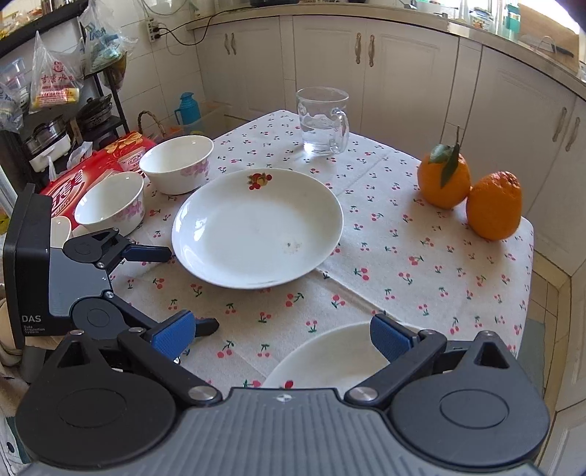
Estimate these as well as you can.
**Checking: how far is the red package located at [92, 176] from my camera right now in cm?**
50.8 cm, roughly.

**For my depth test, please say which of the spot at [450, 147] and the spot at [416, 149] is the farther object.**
The spot at [416, 149].

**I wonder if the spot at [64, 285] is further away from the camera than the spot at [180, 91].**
no

